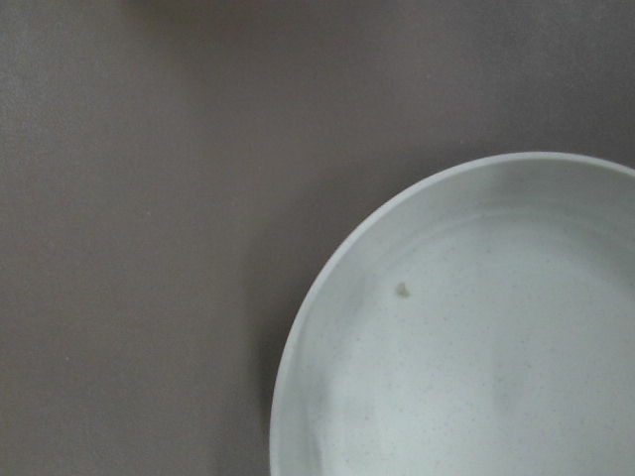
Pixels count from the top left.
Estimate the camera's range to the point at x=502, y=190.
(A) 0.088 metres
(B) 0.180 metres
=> B
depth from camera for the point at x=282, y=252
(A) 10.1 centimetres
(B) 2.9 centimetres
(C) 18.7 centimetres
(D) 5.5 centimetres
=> C
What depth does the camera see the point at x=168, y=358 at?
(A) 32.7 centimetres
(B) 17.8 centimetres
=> B
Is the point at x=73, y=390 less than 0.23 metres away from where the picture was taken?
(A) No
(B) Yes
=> B
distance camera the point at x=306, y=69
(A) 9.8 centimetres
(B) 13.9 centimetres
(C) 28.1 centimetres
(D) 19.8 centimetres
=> D
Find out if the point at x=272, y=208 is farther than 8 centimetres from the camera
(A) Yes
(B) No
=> A
